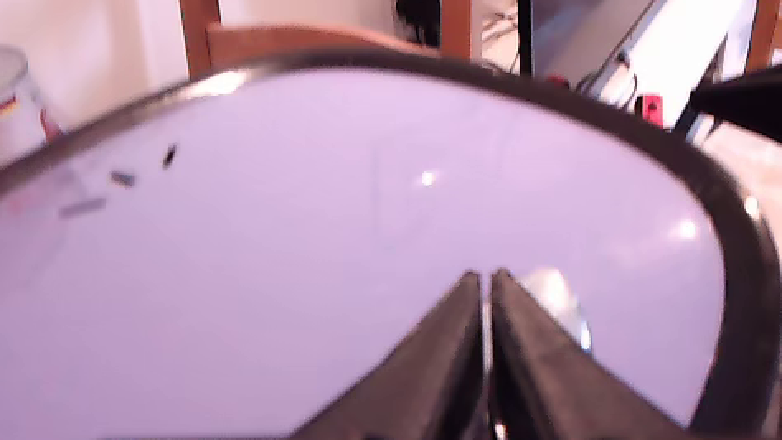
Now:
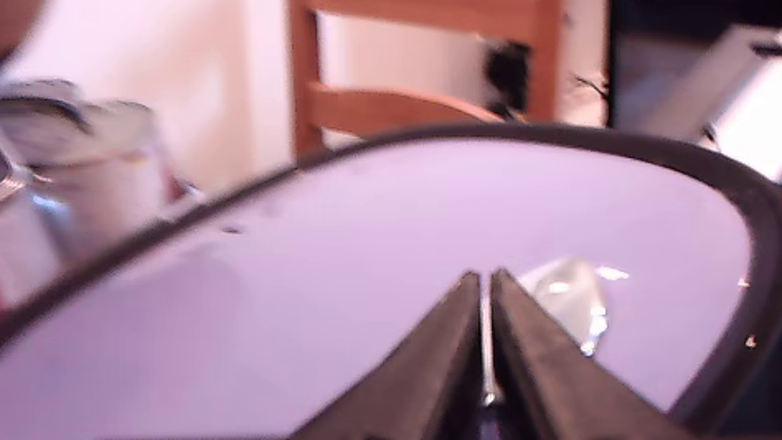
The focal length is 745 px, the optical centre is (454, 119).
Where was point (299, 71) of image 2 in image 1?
[192, 11]
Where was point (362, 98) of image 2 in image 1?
[266, 36]
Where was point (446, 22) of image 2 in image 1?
out of view
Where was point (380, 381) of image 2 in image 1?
on the gripper
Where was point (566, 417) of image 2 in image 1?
on the gripper
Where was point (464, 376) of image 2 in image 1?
on the gripper
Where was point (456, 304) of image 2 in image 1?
on the gripper
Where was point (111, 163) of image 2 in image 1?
out of view
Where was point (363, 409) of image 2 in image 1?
on the gripper
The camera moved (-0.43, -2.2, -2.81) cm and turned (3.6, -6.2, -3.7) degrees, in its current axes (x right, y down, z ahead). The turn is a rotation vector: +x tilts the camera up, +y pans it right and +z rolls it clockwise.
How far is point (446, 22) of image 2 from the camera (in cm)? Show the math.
In image 1: out of view, so can't triangulate
Depth by eye: about 72.1 cm
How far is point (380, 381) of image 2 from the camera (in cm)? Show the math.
In image 1: it moves with the camera, so can't triangulate
Depth by eye: about 9.2 cm
